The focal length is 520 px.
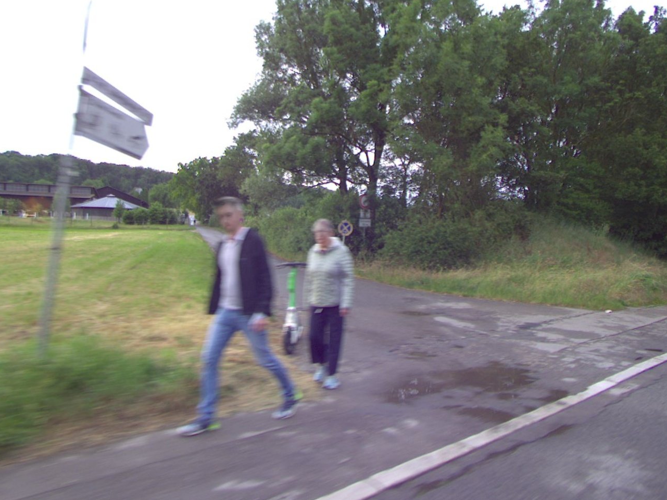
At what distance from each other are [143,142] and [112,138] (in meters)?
0.51

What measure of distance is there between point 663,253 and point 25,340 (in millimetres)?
22206

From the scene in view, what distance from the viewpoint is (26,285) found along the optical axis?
450 inches

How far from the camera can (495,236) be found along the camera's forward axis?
56.6 ft

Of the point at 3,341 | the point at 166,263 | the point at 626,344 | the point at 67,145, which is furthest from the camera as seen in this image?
the point at 166,263

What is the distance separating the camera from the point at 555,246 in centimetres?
1695

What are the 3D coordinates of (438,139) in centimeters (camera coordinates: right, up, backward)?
(374, 383, -1877)

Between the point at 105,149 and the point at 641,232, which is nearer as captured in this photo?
the point at 105,149

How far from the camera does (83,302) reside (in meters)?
9.46

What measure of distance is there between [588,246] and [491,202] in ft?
10.9

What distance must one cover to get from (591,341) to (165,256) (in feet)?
60.9

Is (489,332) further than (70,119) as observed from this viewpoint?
Yes

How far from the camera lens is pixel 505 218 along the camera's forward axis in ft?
57.6

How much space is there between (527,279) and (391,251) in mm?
4609

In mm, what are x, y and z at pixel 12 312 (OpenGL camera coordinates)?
(-5120, -967, -7914)

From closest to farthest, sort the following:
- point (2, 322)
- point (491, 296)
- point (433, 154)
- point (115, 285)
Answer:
1. point (2, 322)
2. point (115, 285)
3. point (491, 296)
4. point (433, 154)

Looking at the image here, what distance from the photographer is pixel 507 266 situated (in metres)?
15.8

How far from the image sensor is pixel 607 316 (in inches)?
426

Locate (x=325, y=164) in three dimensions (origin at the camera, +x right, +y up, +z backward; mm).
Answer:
(-385, 3599, -22654)

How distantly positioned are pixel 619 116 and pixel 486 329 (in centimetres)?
2020

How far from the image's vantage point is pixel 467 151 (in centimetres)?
1905

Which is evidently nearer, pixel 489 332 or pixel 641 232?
pixel 489 332

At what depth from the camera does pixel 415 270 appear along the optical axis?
16.1 metres
